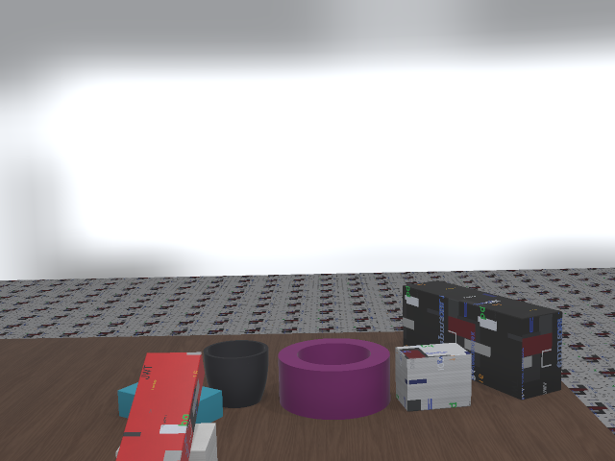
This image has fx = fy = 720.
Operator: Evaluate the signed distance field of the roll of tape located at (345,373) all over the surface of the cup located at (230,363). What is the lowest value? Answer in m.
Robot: 0.010 meters
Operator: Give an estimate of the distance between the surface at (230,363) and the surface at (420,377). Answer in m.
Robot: 0.187 meters
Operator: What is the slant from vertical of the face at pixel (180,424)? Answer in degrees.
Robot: 64°
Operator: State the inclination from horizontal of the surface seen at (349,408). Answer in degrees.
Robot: 90°
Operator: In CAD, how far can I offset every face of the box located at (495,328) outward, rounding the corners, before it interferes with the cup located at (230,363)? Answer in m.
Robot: 0.209 meters
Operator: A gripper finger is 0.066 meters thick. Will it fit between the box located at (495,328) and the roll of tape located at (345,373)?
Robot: Yes
